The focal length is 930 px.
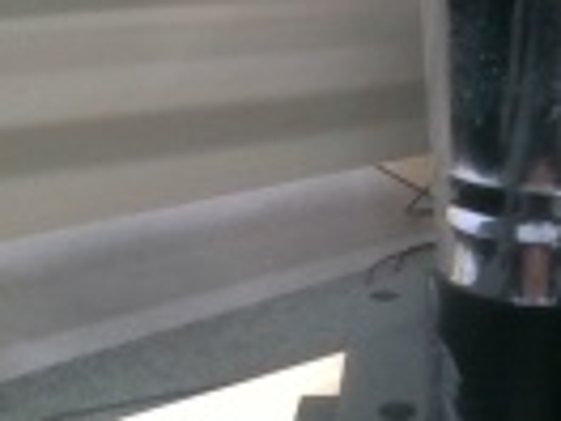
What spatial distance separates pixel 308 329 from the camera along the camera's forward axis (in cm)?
174.1

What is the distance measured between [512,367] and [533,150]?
19 millimetres

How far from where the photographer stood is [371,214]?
2.096m

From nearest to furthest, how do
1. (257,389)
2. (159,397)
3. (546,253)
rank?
(546,253) < (257,389) < (159,397)

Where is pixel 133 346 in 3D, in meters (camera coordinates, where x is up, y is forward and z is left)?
(-0.242, 1.669, 0.251)

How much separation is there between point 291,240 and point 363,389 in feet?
6.173

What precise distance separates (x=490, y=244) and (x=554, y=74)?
0.015 meters

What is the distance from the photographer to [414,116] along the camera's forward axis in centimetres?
183.2

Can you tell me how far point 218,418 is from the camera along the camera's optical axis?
415mm

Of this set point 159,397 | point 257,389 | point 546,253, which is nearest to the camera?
point 546,253

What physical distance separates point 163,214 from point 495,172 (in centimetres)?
188.2

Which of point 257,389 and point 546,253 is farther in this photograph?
point 257,389

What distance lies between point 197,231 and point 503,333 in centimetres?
185.7

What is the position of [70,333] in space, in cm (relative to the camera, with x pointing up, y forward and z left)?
(-21.4, 163.9, 35.1)

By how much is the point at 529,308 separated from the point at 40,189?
142.9cm

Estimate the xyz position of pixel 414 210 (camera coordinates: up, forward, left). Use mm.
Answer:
(-1, 2137, -316)

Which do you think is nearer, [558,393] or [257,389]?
[558,393]

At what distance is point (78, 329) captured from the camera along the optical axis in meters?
1.648

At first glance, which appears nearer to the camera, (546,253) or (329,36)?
(546,253)

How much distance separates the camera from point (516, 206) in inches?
2.82

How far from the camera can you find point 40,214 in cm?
147.0

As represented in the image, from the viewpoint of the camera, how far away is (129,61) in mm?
1451

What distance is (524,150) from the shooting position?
7.0cm
